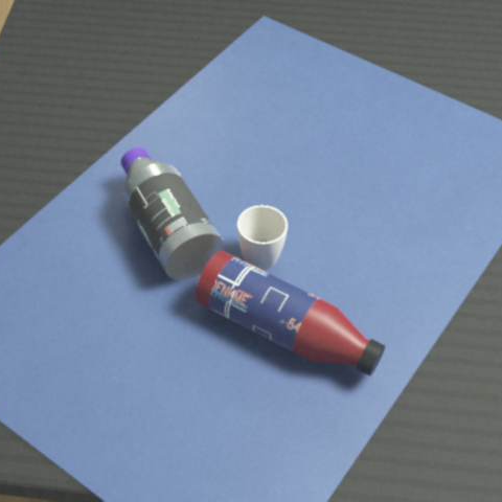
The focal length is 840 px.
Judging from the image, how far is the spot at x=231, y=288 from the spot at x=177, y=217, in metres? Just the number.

0.089

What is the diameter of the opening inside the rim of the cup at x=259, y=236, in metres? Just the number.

0.044

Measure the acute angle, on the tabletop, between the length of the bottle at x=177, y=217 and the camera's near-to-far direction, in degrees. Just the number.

31

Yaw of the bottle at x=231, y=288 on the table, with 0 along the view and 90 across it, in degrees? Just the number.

62

